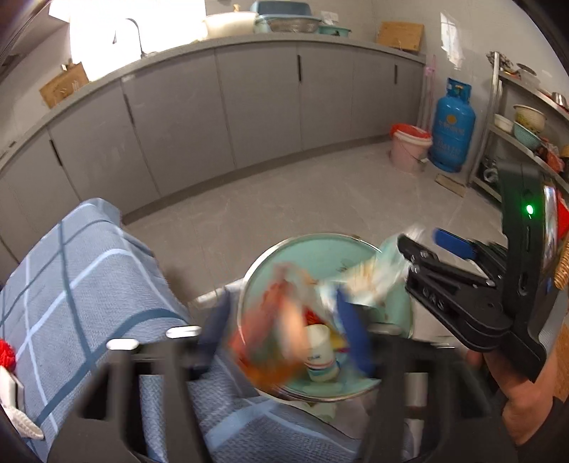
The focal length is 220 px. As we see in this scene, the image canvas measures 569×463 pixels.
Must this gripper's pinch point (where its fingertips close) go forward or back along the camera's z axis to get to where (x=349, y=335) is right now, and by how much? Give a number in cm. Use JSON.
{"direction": "back", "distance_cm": 5.0}

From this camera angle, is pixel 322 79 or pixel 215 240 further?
pixel 322 79

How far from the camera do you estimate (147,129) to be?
767mm

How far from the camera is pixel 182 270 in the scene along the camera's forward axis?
794mm

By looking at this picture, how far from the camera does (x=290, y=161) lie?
4.152 feet

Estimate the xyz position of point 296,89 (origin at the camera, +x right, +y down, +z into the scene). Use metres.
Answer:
(0.075, -0.750, 0.969)

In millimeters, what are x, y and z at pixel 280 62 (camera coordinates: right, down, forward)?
(-10, -830, 832)

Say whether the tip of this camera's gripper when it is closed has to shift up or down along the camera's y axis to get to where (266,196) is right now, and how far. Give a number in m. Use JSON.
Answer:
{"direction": "up", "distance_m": 0.222}

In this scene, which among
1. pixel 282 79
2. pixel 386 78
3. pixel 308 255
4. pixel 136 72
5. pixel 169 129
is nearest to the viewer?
pixel 308 255

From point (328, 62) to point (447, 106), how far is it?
31.93 inches

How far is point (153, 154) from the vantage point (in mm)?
855

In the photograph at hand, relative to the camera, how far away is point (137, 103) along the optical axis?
26.24 inches

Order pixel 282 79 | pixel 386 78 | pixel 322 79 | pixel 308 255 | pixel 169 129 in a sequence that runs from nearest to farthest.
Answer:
pixel 308 255, pixel 169 129, pixel 282 79, pixel 322 79, pixel 386 78

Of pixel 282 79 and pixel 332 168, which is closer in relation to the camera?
pixel 282 79

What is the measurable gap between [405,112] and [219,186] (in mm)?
1558

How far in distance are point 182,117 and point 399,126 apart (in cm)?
122.8

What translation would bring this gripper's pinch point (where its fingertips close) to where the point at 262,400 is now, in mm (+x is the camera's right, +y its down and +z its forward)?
(-16, 108, 18)

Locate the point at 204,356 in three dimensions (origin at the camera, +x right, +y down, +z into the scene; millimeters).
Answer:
(-29, 46, 70)

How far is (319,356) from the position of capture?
30.1 cm

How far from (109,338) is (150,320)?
45 mm

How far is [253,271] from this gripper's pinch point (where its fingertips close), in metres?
0.146

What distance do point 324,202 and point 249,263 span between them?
465 millimetres

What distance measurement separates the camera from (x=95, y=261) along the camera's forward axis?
0.588ft

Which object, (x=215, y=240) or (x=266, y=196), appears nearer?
(x=215, y=240)

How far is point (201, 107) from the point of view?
82.8 centimetres

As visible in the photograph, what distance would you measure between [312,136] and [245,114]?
43.7 centimetres
